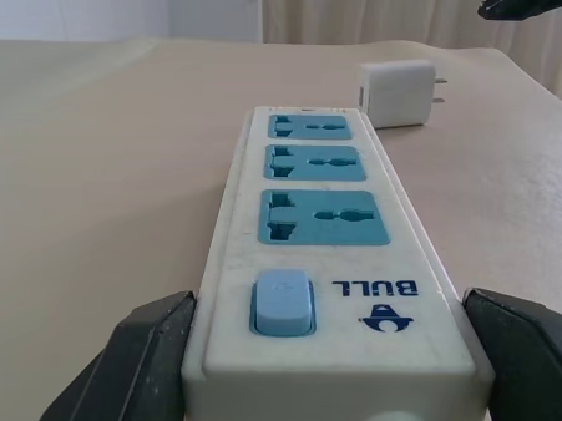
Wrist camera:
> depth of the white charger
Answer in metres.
0.303 m
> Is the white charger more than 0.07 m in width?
No
